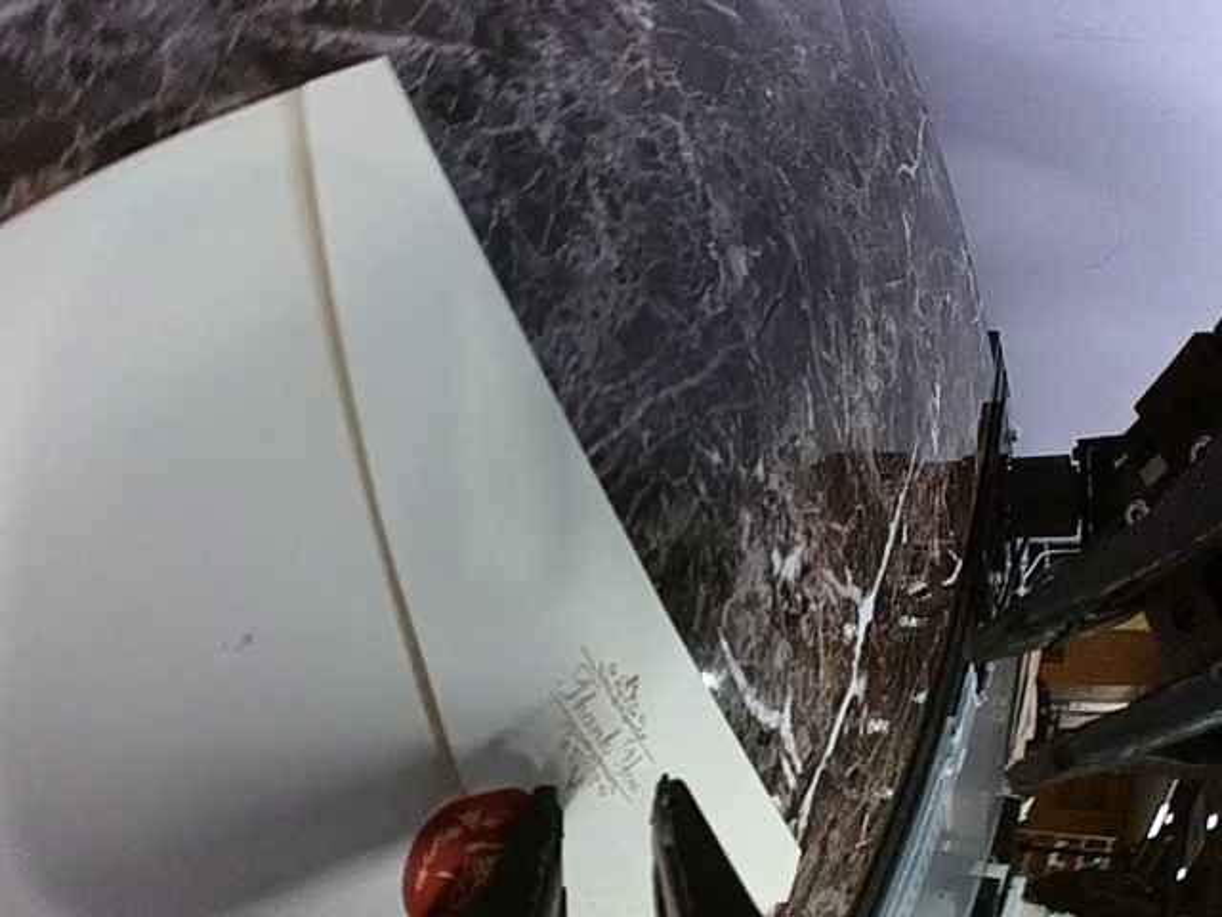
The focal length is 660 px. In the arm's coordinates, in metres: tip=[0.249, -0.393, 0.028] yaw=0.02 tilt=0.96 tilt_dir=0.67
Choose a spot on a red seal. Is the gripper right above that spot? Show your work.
Red seal: pixel (464, 858)
Where the gripper would land: (558, 790)
Error right in the picture ≈ -0.021 m
Error up in the picture ≈ -0.004 m
Picture right, in the arm's axes = (cos(yaw), sin(yaw)) = (cos(0.02), sin(0.02)) = (1.000, 0.020)
Picture up, in the arm's axes = (-sin(yaw), cos(yaw)) = (-0.020, 1.000)
Move = error right × picture right + error up × picture up = -0.021 × (1.000, 0.020) + (-0.004) × (-0.020, 1.000) = (-0.021, -0.004) m
Goal = tip + move = (0.249, -0.393) + (-0.021, -0.004) = (0.228, -0.397) m
Length of the move = √((-0.021)² + (-0.004)²) = 0.021 m
Lined up (within 0.02 m)? 0.021 ≥ 0.02, so no
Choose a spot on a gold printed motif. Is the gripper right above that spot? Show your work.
Gold printed motif: pixel (606, 721)
Where the gripper would land: (558, 790)
Error right in the picture ≈ 0.011 m
Error up in the picture ≈ 0.011 m
Picture right, in the arm's axes = (cos(yaw), sin(yaw)) = (cos(0.02), sin(0.02)) = (1.000, 0.020)
Picture up, in the arm's axes = (-sin(yaw), cos(yaw)) = (-0.020, 1.000)
Move = error right × picture right + error up × picture up = 0.011 × (1.000, 0.020) + 0.011 × (-0.020, 1.000) = (0.011, 0.011) m
Goal = tip + move = (0.249, -0.393) + (0.011, 0.011) = (0.260, -0.382) m
Length of the move = √(0.011² + 0.011²) = 0.016 m
Lined up (within 0.02 m)? 0.016 < 0.02, so yes
